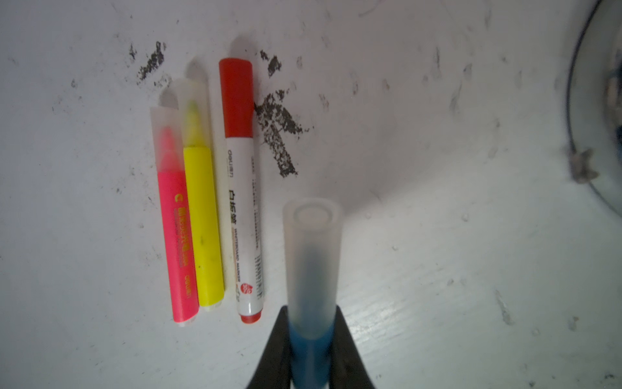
- distance camera point (x=76, y=57)
A rough figure will do. Reply in plain English.
- 0.15 m or so.
- what's the gap in depth from point (x=481, y=222) to point (x=225, y=291)
A rough figure will do. Reply in plain English.
- Looks like 0.03 m.
- Please report the distance between the lens and point (x=335, y=103). A rough figure will do. Reply in plain English.
- About 0.12 m from the camera.
- What is the true 3D distance from point (x=335, y=103) to point (x=225, y=291)? A rough figure will do. Reply in plain English.
- Roughly 0.14 m in a straight line.
- distance from camera to point (x=318, y=118)? A rough figure will do. Reply in plain English.
- 0.13 m.
- Estimate how far from the lens point (x=337, y=37) is. A rough figure will do. Reply in plain English.
- 0.12 m, roughly.
- camera to point (x=78, y=36) distance pls
A rough figure will do. Reply in plain English.
- Approximately 0.14 m.
